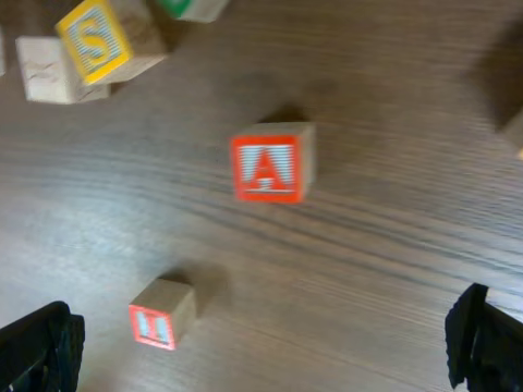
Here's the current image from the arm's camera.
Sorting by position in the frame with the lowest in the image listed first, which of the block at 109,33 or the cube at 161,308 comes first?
the cube
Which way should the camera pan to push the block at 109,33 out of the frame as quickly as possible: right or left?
right
